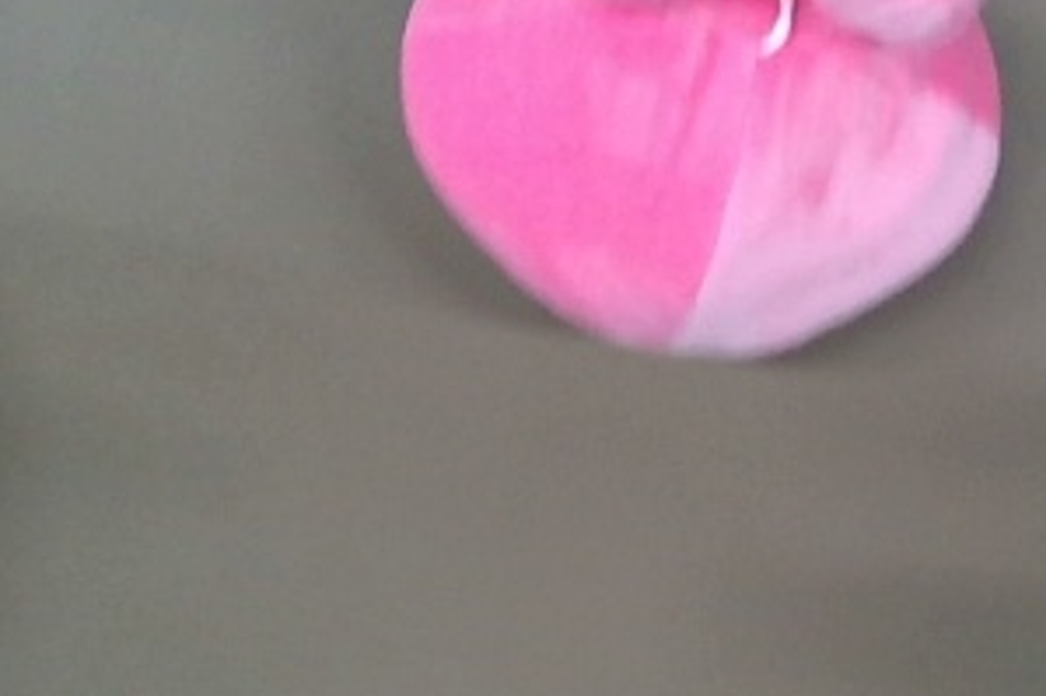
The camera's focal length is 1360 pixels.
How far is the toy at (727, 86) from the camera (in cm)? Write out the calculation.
Real size ≈ 17.4 cm
Edges: (402, 52), (997, 115)
Apparent size = √((997 - 402)² + (115 - 52)²) = 598 px
Distance from the camera = focal length × real size / apparent size = 1360 × 17.4 / 598 = 39.6 cm
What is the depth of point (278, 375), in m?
0.511
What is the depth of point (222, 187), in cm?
49.7
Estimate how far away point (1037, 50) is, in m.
0.486
